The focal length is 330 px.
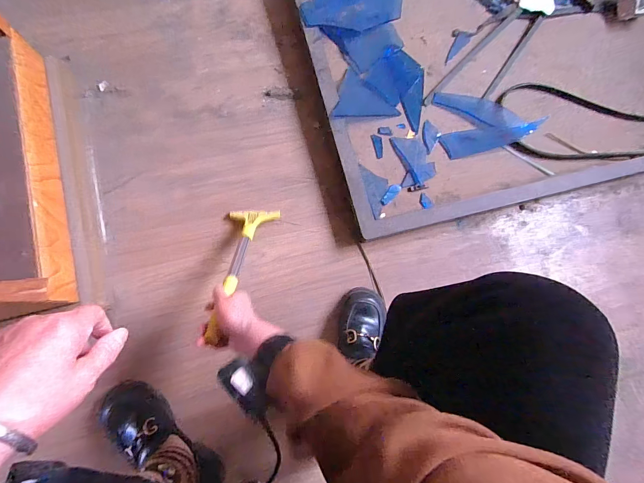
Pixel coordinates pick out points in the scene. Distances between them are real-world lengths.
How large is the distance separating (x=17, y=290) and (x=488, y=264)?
0.771 m

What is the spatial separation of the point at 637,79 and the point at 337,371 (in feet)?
3.167

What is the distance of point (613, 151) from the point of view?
69.8 cm

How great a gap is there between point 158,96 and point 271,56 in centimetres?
25.1

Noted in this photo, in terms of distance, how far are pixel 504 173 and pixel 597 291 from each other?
0.968ft

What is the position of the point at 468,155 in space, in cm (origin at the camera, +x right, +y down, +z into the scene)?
(31.2, -18.3, 70.2)

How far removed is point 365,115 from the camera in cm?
68.5

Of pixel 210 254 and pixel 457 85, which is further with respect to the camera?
pixel 457 85

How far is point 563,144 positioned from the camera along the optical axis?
72.5 cm

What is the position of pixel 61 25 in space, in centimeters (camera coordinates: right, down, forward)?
(-52.9, -43.9, 66.9)

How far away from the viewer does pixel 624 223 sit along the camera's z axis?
28.24 inches

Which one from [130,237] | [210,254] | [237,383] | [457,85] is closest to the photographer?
[237,383]

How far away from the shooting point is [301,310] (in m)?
0.590

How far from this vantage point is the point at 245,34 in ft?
2.320

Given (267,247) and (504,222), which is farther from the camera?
(504,222)

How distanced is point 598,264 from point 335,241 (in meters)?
0.539

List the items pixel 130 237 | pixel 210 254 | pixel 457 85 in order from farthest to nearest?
pixel 457 85 → pixel 210 254 → pixel 130 237

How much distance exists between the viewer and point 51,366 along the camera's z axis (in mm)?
216

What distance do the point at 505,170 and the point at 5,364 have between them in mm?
798

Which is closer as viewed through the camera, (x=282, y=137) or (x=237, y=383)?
(x=237, y=383)

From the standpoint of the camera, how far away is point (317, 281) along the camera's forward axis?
24.35 inches

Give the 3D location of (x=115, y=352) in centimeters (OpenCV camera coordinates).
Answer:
(-16.8, 9.0, 26.8)

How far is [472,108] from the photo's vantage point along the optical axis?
0.723 metres
